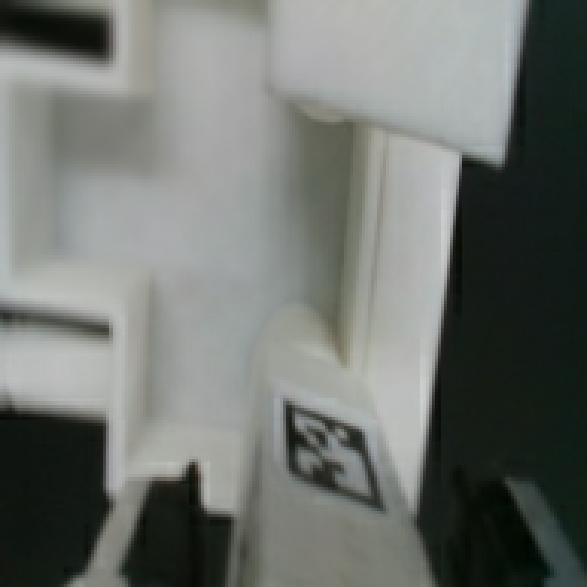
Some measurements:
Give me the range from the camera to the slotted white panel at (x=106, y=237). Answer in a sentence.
It's about 0.140 m away.
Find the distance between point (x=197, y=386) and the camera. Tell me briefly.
0.150 m or so.
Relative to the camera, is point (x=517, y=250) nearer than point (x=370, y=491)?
No.
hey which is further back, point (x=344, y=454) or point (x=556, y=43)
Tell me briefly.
Point (x=556, y=43).
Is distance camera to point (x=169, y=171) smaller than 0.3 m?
Yes.
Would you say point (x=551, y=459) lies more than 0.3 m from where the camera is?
No.
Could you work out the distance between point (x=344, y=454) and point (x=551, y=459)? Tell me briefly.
Somewhere around 0.117 m.
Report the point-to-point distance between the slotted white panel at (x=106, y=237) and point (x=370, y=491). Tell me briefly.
roughly 0.102 m
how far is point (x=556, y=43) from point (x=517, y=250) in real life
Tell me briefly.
~0.042 m
